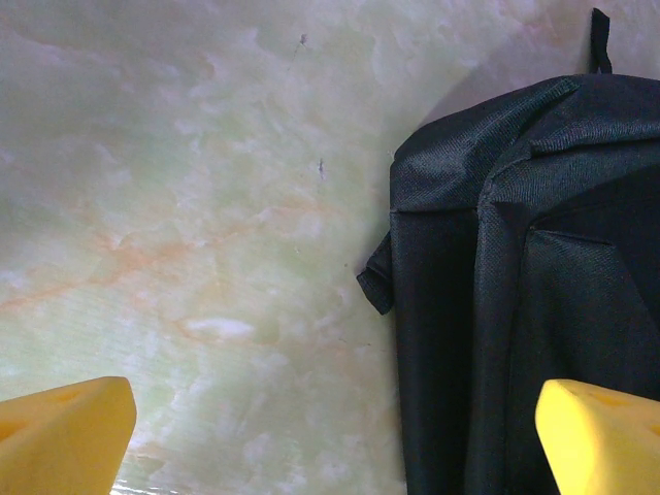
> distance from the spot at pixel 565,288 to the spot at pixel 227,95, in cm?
17.4 cm.
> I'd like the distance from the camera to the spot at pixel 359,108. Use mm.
211 mm.
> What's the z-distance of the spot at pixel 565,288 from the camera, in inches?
7.2 in.
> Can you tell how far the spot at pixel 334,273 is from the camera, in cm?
20.9 cm.
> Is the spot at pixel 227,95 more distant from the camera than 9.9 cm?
Yes.
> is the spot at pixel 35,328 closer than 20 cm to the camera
Yes.
